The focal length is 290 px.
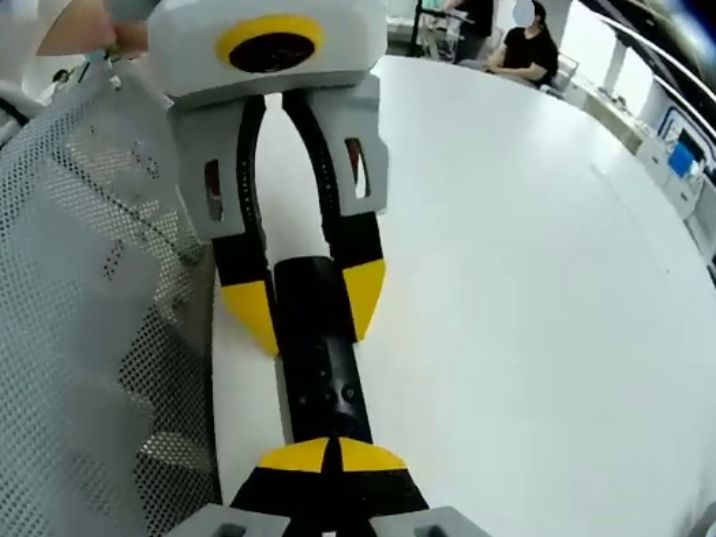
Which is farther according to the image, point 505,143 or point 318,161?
point 505,143

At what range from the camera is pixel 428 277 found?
0.191 m

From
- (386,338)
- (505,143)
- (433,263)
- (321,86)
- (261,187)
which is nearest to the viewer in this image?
(321,86)

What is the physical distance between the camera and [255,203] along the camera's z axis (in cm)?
12.9

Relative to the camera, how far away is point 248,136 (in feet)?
0.381

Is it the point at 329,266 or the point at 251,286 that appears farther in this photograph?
the point at 329,266

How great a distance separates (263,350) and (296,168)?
169 mm

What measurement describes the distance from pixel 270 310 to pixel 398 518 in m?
0.107

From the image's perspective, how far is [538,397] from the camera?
0.148m

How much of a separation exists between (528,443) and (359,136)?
0.642 ft

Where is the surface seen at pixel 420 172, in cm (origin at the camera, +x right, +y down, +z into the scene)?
(6.0, -9.2, 25.9)

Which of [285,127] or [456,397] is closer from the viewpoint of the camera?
[456,397]

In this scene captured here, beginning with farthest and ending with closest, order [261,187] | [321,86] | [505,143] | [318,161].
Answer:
[505,143], [261,187], [318,161], [321,86]

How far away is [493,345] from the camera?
166 millimetres

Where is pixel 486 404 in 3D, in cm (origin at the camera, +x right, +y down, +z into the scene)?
(7.8, 7.7, 14.5)

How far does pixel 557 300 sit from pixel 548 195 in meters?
0.150

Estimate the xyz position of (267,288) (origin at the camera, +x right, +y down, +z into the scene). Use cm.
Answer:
(-4.2, 0.9, 13.1)

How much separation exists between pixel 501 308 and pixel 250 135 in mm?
185

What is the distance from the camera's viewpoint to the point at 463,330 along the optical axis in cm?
17.0

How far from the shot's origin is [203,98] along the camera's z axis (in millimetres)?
88

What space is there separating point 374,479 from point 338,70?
0.452ft

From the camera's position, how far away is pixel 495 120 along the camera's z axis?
377mm

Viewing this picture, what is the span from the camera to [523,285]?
0.642 feet
